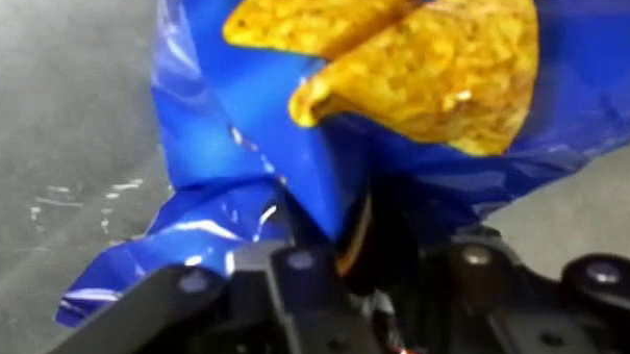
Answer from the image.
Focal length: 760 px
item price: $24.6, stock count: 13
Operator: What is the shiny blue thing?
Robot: It is a snack bag, apparently for tortilla chips.
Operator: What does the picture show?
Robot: A close-up of a shiny blue snack bag with chips pictured on it, at the dark jaws of a gripper over a grey surface.
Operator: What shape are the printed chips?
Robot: They are roughly triangular with rounded corners.
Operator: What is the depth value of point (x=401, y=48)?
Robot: Roughly 12.7 cm
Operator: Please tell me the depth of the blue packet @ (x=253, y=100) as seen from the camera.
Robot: Roughly 13.1 cm
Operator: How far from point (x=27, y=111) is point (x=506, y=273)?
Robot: Roughly 13.6 cm
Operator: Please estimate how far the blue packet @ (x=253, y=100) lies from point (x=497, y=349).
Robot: Roughly 5.6 cm
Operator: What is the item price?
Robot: The item price is $24.6.
